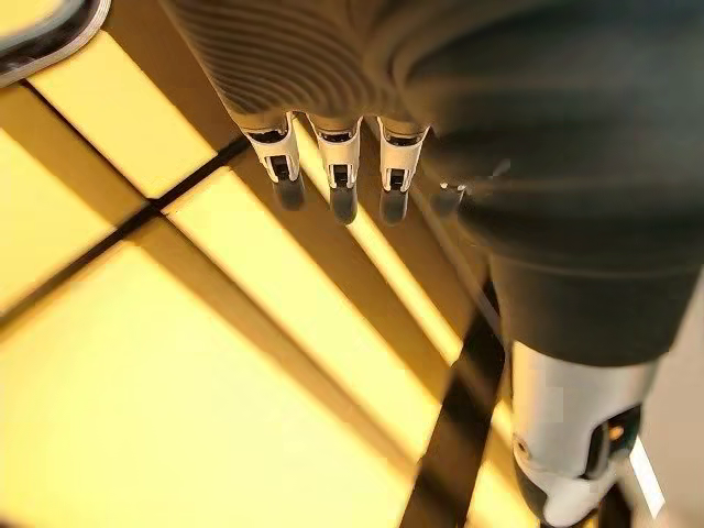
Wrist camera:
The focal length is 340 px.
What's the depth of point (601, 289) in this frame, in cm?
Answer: 6.3 cm
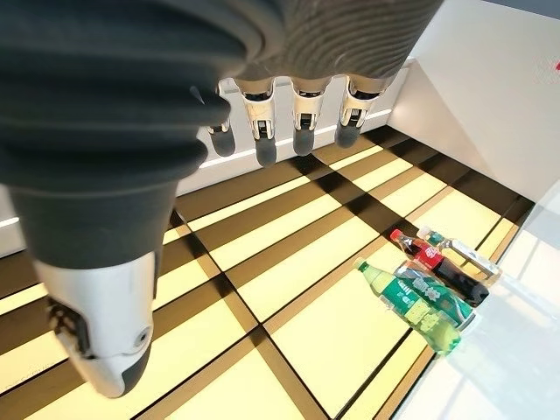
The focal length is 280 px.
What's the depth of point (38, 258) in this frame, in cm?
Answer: 6.3 cm
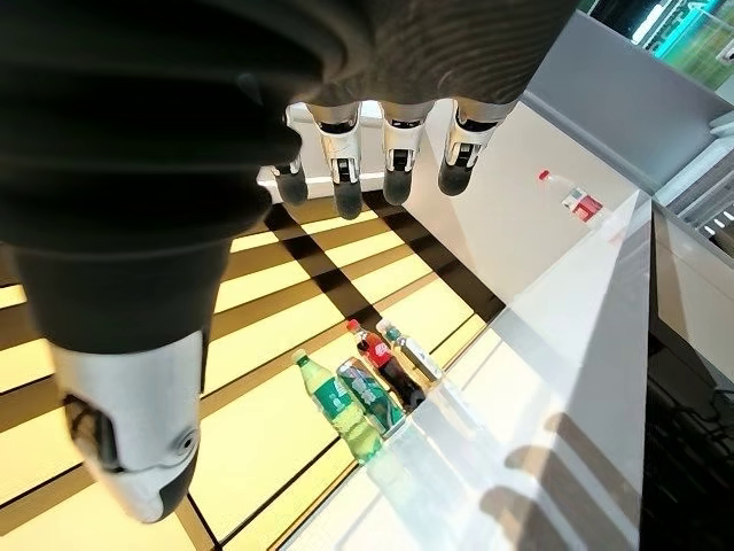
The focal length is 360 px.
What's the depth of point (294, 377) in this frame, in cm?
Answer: 79.5 cm
